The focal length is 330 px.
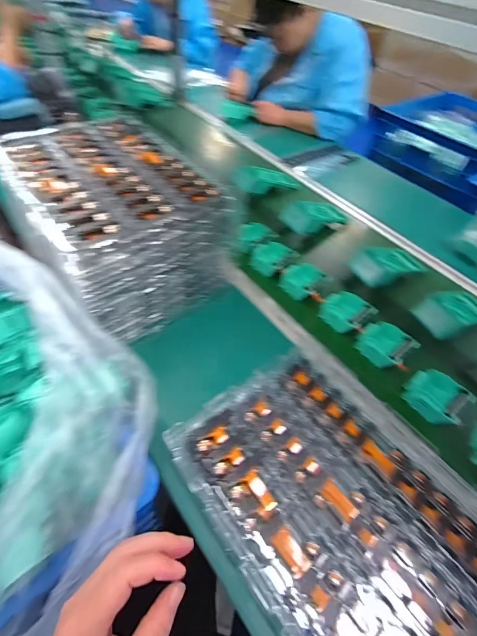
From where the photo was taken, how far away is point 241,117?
1.286 meters

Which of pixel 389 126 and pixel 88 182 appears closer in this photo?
pixel 88 182

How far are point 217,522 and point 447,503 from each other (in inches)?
11.40

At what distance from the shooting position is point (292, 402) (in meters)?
0.479

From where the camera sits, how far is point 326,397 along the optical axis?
0.496m

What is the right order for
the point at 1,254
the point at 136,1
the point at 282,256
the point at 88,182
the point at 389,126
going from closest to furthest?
the point at 1,254, the point at 88,182, the point at 282,256, the point at 389,126, the point at 136,1

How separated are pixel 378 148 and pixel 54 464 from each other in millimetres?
1715

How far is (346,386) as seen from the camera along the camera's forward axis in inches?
20.19

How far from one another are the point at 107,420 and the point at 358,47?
1.408 m

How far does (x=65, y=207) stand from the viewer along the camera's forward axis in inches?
18.46

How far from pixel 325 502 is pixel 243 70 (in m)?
1.622

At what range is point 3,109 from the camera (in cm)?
106.4

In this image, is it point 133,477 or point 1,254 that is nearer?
point 133,477

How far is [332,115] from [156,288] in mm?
1167

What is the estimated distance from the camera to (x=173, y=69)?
1317 mm

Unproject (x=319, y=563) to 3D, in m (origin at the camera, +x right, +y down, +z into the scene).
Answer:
(0.089, 0.271, 0.366)

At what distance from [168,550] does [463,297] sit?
78.7 cm

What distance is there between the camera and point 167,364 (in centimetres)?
56.5

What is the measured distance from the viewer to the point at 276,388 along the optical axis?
49.6cm

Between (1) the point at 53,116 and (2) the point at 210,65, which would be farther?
(2) the point at 210,65

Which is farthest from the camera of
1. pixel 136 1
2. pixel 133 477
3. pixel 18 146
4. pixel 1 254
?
pixel 136 1

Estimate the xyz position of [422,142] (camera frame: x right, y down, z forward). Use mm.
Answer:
(816, -779, 1452)

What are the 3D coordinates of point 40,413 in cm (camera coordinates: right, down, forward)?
(-21.8, 10.5, 36.4)
